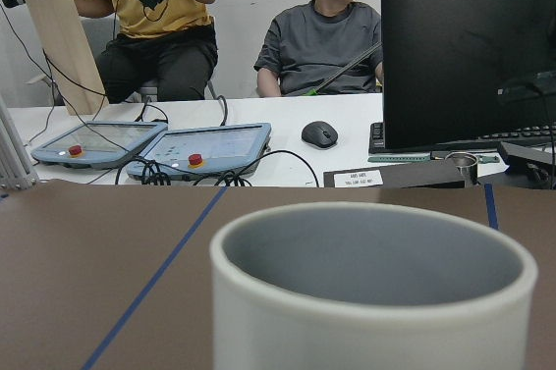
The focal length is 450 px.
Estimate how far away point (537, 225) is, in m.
0.553
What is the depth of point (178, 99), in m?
1.603
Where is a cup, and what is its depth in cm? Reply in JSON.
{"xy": [447, 332], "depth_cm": 9.4}
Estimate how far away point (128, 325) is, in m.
0.493
